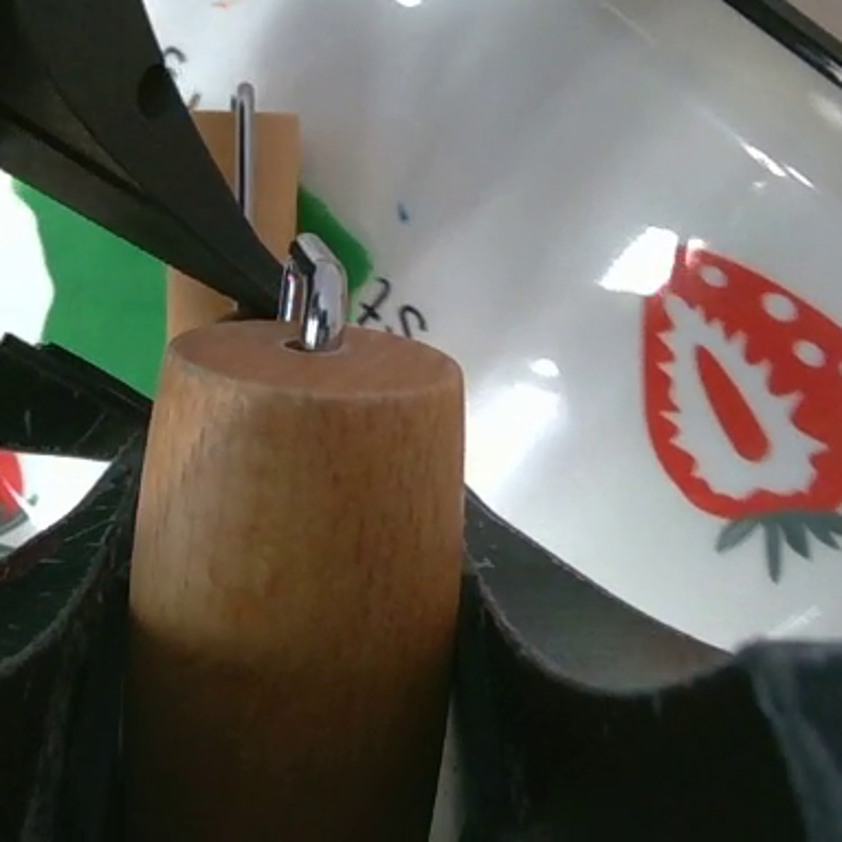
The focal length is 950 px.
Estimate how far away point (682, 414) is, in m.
0.20
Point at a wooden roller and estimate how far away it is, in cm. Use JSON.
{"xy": [297, 544], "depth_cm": 7.9}
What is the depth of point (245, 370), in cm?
8.6
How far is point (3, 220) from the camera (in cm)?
29.9
